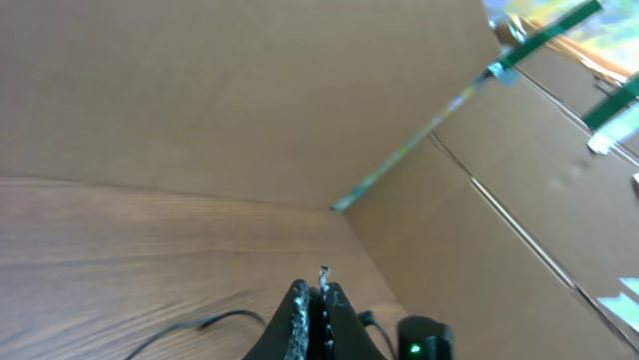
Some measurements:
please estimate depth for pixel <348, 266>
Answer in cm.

The estimated depth of pixel <348, 266> from the camera is 102 cm.

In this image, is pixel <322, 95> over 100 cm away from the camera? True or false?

false

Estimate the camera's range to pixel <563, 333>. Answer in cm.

From the viewpoint of this photo, pixel <563, 333> is 83 cm away.

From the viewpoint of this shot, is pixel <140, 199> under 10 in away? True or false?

false

